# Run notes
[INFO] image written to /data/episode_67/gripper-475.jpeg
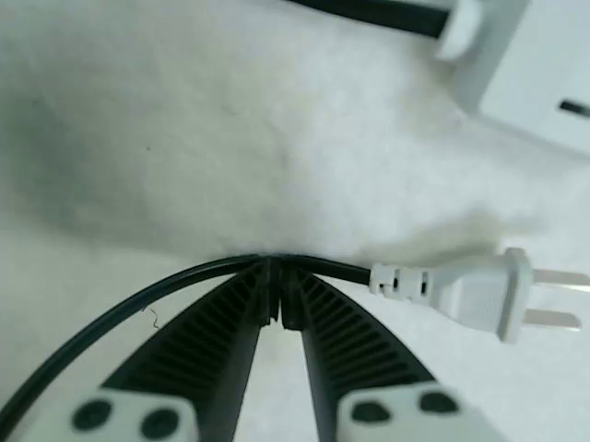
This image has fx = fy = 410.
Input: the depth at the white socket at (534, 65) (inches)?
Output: 3.8 inches.
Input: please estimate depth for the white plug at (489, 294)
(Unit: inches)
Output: 5.1 inches.
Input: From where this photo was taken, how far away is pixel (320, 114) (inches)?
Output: 4.8 inches.
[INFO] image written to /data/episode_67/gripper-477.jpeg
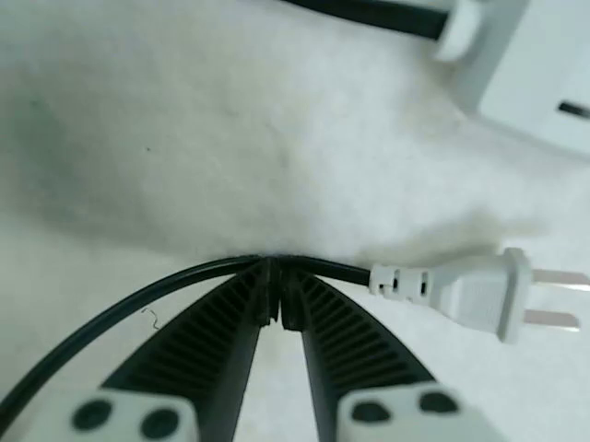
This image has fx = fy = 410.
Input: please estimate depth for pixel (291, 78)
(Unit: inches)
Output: 4.6 inches.
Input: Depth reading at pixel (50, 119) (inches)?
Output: 4.9 inches.
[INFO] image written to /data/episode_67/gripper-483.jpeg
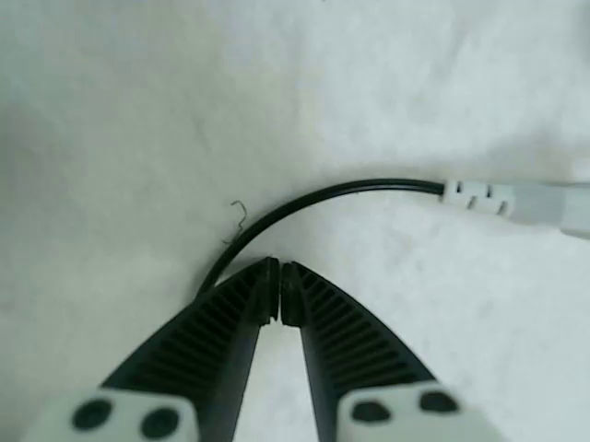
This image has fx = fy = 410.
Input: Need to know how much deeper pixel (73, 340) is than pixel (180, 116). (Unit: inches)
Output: 0.8 inches.
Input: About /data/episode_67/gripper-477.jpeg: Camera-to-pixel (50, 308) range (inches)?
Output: 6.5 inches.
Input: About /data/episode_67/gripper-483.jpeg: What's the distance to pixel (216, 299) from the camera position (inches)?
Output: 4.1 inches.
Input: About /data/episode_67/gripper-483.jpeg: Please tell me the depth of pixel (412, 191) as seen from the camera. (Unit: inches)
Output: 4.6 inches.
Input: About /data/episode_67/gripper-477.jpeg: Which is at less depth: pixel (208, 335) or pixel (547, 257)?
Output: Pixel (208, 335).
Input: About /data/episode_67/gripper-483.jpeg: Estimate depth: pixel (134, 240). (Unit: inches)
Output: 4.9 inches.
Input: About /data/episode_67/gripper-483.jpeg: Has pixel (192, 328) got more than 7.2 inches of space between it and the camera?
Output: No.
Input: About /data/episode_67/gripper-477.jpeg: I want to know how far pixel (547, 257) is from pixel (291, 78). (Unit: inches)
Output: 4.2 inches.
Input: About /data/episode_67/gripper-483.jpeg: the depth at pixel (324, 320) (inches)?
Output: 3.9 inches.
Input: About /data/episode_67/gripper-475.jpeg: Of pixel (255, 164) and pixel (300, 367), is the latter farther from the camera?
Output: Yes.
